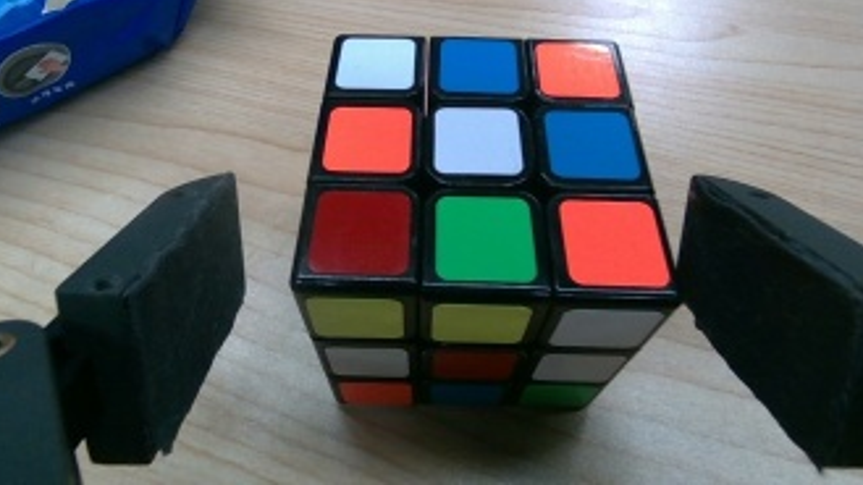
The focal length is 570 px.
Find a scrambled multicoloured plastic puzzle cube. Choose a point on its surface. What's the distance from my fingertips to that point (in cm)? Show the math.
Where the fingertips would meet: pixel (457, 214), depth ≈ 11.2 cm
Scrambled multicoloured plastic puzzle cube: pixel (481, 279), depth ≈ 7.1 cm
Ahead = object depth - fingertip depth = 7.1 - 11.2 = -4.1 cm
Right of the fingertips ≈ 0.0 cm
Down from the fingertips ≈ 0.5 cm
Straight-line distance = √(ahead² + right² + down²) = √((-4.1)² + 0.0² + 0.5²) = 4.1 cm
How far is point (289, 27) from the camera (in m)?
0.20
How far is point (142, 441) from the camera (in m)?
0.07
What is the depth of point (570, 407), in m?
0.12
